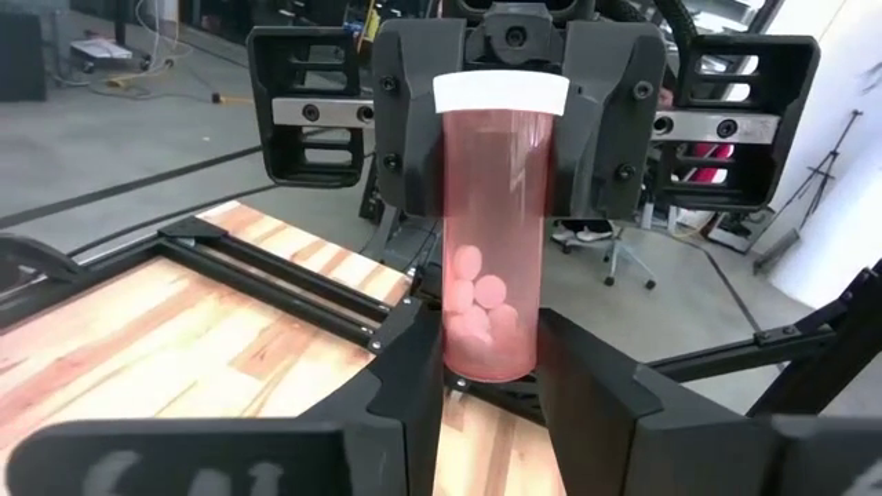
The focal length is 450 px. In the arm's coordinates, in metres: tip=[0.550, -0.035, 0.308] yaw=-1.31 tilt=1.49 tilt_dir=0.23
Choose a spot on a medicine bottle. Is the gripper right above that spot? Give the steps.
Medicine bottle: pixel (491, 236)
Where the gripper would land: (486, 330)
Offset right in the image ≈ -0.009 m
Offset up in the image ≈ -0.005 m (as if seen from straight overhead; perspective puts the point's pixel above the landing spot)
Image right, in the arm's axes = (cos(yaw), sin(yaw)) = (cos(-1.31), sin(-1.31)) = (0.258, -0.966)
Image up, in the arm's axes = (-sin(yaw), cos(yaw)) = (0.966, 0.258)
Move = offset right · image right + offset up · image up = -0.009 · (0.258, -0.966) + (-0.005) · (0.966, 0.258) = (-0.007, 0.007) m
Target = tip + move = (0.550, -0.035) + (-0.007, 0.007) = (0.543, -0.028) m
Length of the move = √((-0.007)² + 0.007²) = 0.010 m
Lined up (within 0.02 m)? 0.010 < 0.02, so yes
